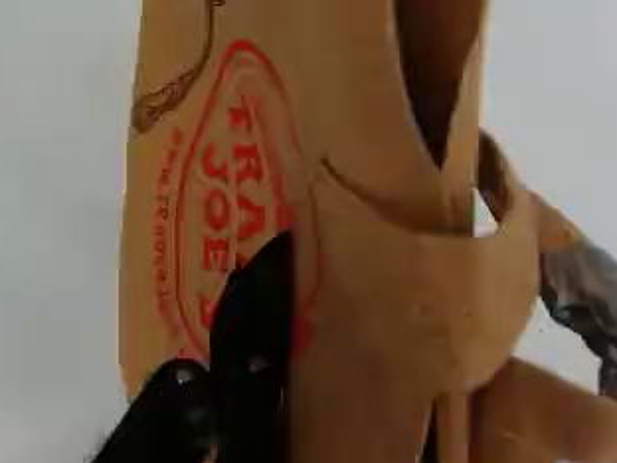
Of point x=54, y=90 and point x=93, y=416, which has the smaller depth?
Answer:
Point x=54, y=90, I think.
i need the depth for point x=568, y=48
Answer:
Depth: 67.4 cm.
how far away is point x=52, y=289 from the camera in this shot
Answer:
That's 72.6 cm.
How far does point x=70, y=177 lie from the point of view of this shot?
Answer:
Its depth is about 68.9 cm.
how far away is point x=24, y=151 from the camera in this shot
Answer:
67.8 cm from the camera.
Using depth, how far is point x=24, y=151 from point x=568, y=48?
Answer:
Around 81.7 cm, point to point.
